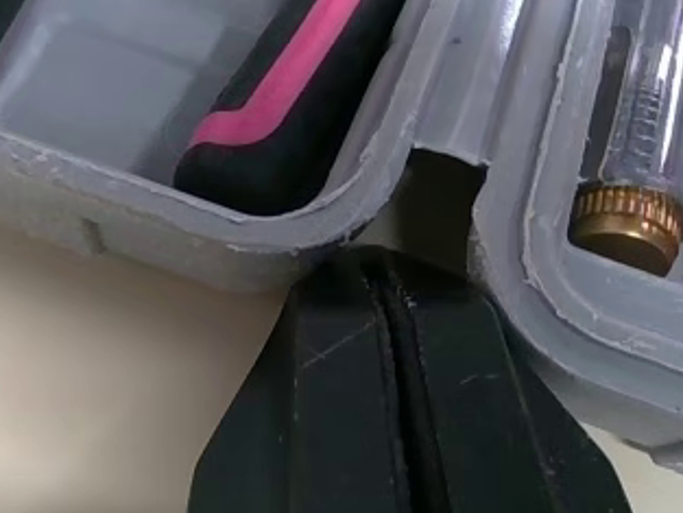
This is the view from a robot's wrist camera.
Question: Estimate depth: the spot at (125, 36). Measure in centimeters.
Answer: 10.7 centimeters from the camera.

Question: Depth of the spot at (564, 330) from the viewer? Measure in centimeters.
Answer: The depth is 8.1 centimeters.

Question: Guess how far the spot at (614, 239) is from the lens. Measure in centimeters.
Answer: It's roughly 9.1 centimeters from the lens.

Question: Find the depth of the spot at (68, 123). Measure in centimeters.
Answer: 10.2 centimeters or so.

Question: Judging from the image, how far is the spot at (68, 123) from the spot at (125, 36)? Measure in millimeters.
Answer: roughly 14 millimeters

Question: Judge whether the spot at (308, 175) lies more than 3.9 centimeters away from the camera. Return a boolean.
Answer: true

